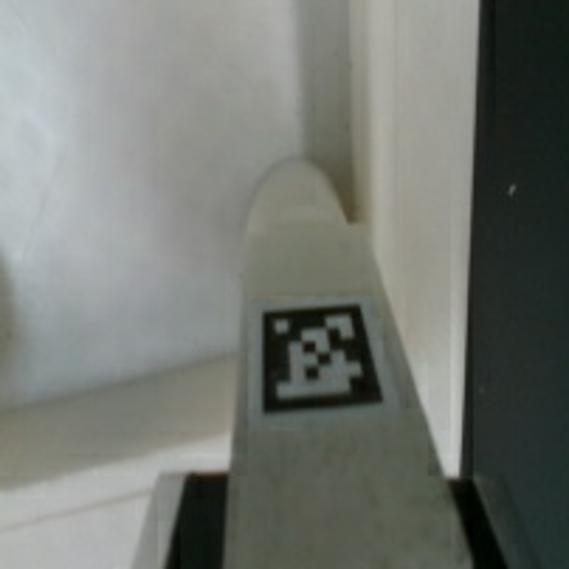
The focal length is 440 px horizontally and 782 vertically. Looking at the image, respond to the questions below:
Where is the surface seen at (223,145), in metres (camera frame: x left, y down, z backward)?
(0.019, -0.024, -0.137)

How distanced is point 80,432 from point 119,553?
24 millimetres

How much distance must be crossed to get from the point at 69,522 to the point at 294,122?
3.72 inches

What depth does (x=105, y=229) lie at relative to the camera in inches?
5.53

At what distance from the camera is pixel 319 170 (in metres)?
0.140

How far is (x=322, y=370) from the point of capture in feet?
0.255

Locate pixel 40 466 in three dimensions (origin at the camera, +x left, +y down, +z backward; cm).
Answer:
(7.2, 3.0, -13.5)

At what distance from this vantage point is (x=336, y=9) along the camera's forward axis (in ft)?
0.429

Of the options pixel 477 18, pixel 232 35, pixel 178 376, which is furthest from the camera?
pixel 178 376

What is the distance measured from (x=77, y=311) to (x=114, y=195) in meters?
0.026

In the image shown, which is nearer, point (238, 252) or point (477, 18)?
point (477, 18)

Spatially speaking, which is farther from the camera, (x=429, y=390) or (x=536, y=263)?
(x=536, y=263)

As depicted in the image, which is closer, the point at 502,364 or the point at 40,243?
the point at 40,243

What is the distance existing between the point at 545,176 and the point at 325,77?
0.080 m

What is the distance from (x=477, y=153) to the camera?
5.74 inches

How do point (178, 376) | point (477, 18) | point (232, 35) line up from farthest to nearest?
1. point (178, 376)
2. point (232, 35)
3. point (477, 18)

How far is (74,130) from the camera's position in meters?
0.133

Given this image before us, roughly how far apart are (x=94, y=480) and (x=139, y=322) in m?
0.031

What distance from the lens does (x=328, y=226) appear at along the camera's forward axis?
117 mm

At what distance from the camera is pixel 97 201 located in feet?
0.453

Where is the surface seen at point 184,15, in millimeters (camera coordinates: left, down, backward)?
(29, -43, -128)

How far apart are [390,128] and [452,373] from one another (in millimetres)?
47

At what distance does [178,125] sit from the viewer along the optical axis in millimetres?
135
